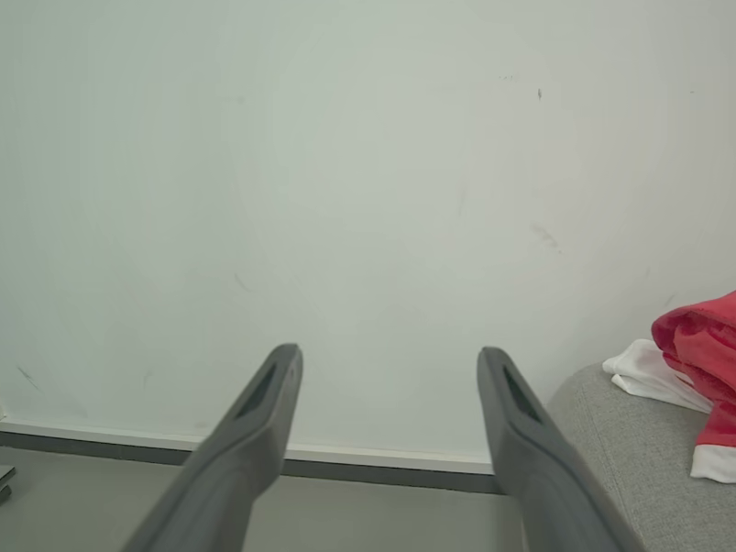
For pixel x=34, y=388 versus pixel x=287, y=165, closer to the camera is pixel x=287, y=165.
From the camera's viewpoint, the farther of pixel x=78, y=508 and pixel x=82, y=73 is pixel x=78, y=508.
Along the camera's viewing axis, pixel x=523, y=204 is 545 millimeters out.
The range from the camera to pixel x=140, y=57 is 596 millimeters.
